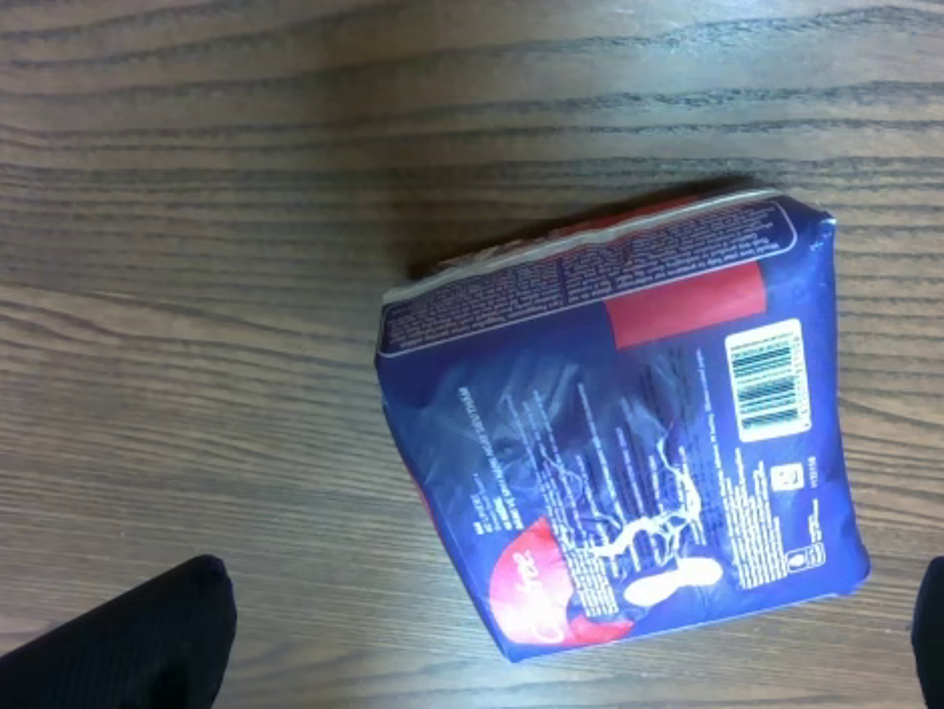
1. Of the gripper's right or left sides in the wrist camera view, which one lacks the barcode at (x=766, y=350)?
left
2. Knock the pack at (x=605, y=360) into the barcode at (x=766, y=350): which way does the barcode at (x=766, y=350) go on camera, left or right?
right
